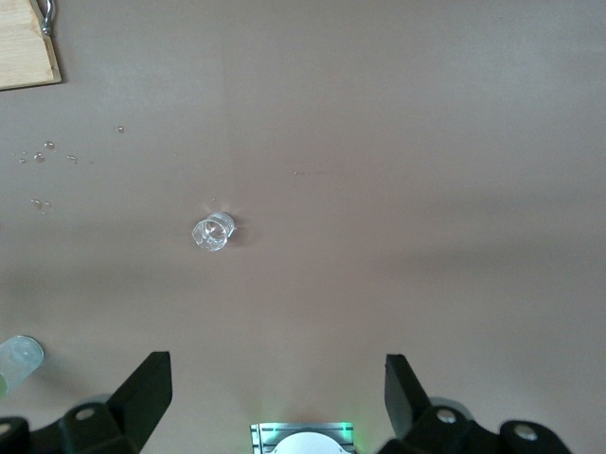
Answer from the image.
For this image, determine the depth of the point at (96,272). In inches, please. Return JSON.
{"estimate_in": 24.5}
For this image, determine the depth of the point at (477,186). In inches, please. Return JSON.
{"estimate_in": 22.0}
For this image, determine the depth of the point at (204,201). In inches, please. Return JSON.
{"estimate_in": 22.8}
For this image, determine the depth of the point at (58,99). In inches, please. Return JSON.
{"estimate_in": 21.3}
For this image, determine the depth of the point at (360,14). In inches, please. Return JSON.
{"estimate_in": 19.6}
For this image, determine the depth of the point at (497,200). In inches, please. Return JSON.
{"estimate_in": 22.2}
